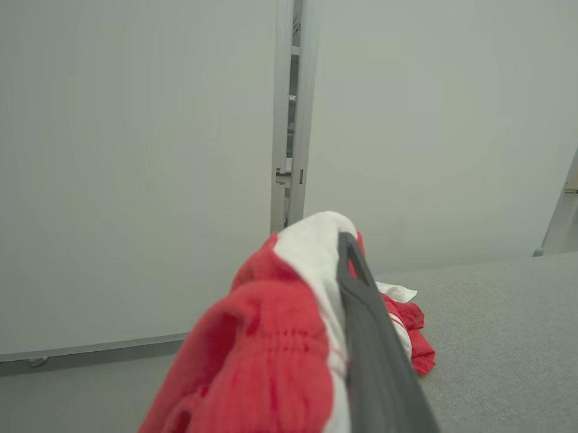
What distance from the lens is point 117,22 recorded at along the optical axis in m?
0.58

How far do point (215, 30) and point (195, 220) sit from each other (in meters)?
0.39

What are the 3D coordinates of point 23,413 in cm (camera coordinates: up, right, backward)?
(-43.8, -59.2, -65.6)

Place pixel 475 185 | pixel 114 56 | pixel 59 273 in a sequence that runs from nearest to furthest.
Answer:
pixel 114 56
pixel 59 273
pixel 475 185

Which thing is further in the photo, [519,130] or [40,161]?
[519,130]

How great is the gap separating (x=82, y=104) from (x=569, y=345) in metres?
0.90

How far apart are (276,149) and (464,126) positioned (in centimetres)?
50.8

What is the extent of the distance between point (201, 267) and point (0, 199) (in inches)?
16.18

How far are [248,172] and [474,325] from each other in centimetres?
54.9

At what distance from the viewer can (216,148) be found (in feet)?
2.23

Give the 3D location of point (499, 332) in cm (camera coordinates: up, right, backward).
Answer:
(-16.3, 29.7, -36.9)

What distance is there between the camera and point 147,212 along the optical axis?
2.280 ft

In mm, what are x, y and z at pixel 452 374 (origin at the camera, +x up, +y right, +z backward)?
(-184, 188, -305)

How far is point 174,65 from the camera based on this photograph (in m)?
0.62

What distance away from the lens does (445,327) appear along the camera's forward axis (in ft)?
1.28

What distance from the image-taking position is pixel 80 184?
2.144 ft

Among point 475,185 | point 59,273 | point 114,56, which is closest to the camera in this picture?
point 114,56

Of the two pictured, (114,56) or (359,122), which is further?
(359,122)

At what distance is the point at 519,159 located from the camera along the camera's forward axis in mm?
814

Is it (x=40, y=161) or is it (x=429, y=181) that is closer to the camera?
(x=40, y=161)

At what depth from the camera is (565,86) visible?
762 millimetres

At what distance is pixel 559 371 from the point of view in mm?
293

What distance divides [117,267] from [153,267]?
7.5cm
